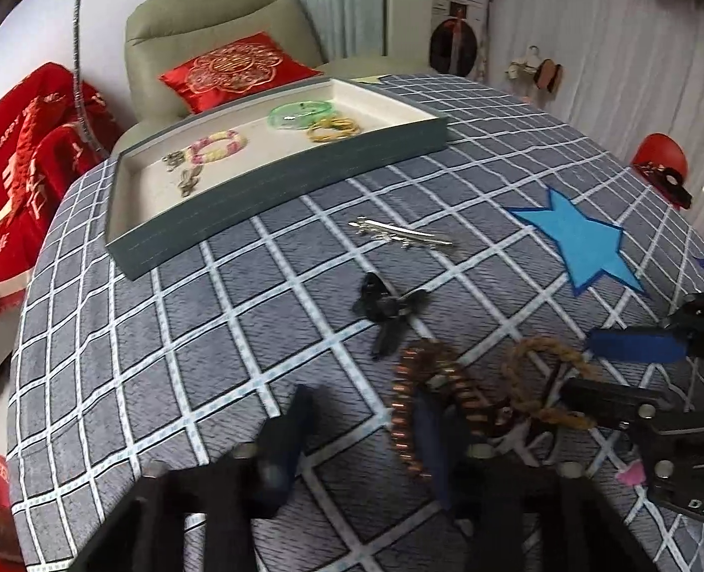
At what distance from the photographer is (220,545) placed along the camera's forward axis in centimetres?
4.0

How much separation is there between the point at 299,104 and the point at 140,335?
1.036 ft

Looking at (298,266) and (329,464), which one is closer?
(329,464)

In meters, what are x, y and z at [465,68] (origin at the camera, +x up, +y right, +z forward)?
(1.504, 0.744, 1.621)

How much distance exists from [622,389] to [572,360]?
37mm

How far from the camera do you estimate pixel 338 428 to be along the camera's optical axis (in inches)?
4.57

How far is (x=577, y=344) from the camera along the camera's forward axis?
134 millimetres

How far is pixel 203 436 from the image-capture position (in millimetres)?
113

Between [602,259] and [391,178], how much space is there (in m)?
0.18

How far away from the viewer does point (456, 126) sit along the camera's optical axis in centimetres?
31.1

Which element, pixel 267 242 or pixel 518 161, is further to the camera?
pixel 518 161

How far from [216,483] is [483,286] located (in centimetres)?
15.4

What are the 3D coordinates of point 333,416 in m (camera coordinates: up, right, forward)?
(-0.054, -0.008, 0.120)

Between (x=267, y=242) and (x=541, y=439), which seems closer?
(x=541, y=439)

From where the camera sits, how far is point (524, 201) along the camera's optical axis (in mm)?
215

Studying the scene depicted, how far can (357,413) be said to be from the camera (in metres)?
0.12

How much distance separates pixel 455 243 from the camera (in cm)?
18.2

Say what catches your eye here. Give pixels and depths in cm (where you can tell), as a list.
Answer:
- checked tablecloth (159, 321): 15.3 cm
- dark beaded bracelet (401, 412)
- silver clip (399, 233): 18.2 cm
- black hair clip (389, 311): 13.5 cm
- tray (279, 186): 20.1 cm
